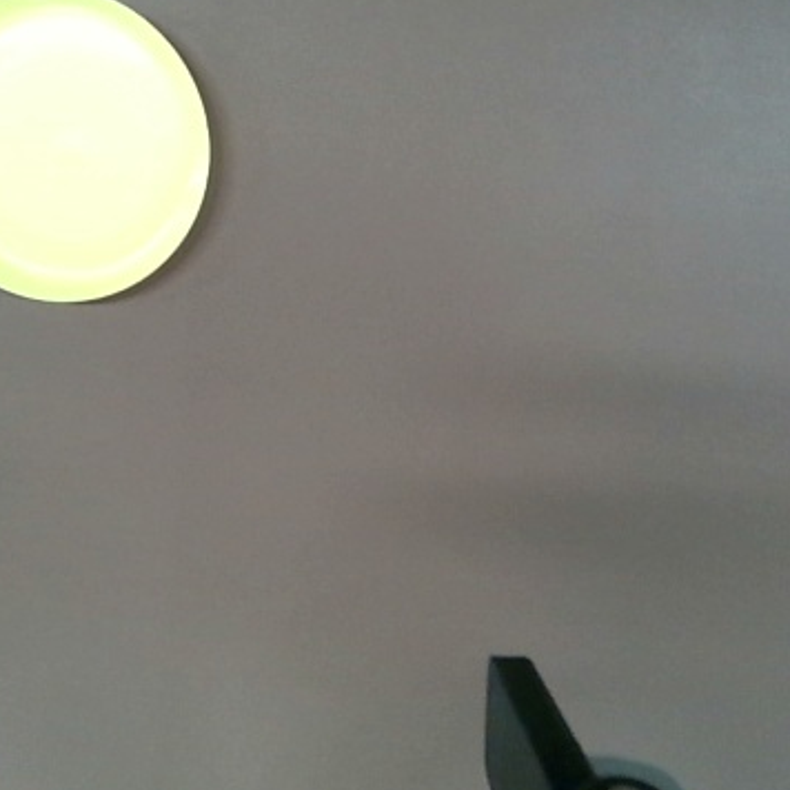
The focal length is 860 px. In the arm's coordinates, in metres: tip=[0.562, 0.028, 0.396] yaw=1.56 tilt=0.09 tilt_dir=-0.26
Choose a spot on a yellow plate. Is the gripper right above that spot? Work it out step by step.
Yellow plate: pixel (56, 140)
Where the gripper would land: (291, 332)
Gap right in the picture ≈ -0.142 m
Gap up in the picture ≈ 0.121 m
Picture right, in the arm's axes = (cos(yaw), sin(yaw)) = (cos(1.56), sin(1.56)) = (0.011, 1.000)
Picture up, in the arm's axes = (-sin(yaw), cos(yaw)) = (-1.000, 0.011)
Move = gap right × picture right + gap up × picture up = -0.142 × (0.011, 1.000) + 0.121 × (-1.000, 0.011) = (-0.123, -0.141) m
New position = tip + move = (0.562, 0.028) + (-0.123, -0.141) = (0.439, -0.113) m
Length of the move = √((-0.123)² + (-0.141)²) = 0.187 m
Lined up (within 0.02 m)? 0.187 ≥ 0.02, so no
